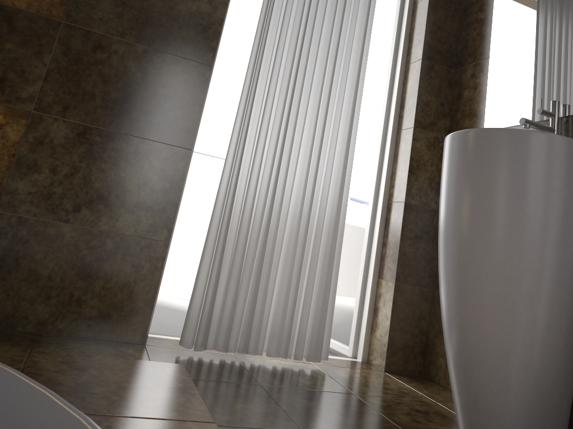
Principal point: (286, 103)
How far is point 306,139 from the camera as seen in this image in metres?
2.07

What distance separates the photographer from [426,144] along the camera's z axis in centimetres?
232

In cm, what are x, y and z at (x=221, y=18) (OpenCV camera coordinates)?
(-28, -36, 206)

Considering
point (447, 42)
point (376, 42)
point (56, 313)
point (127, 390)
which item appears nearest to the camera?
point (127, 390)

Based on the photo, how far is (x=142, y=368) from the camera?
1048 mm

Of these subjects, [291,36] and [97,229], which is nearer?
[97,229]

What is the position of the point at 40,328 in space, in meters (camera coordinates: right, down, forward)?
(-0.82, 0.75, 1.61)

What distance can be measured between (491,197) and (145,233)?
3.94 ft

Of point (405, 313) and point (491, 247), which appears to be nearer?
point (491, 247)

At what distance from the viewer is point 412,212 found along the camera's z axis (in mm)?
2220

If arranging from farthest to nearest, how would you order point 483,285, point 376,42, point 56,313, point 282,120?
point 376,42 → point 282,120 → point 56,313 → point 483,285

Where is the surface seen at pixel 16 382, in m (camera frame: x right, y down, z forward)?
(-0.35, 0.36, 0.62)

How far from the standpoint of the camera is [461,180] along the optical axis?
155 cm

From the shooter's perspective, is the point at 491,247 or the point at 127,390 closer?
the point at 127,390

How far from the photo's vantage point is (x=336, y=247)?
2.03 metres

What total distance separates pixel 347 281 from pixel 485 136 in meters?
1.21

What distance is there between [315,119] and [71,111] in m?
0.96

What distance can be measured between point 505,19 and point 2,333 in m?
2.30

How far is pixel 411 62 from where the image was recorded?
2488 millimetres

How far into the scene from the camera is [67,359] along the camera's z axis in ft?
3.31

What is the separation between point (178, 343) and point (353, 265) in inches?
36.7

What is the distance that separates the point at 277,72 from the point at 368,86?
33.1 inches

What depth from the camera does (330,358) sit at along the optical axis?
2.08 m
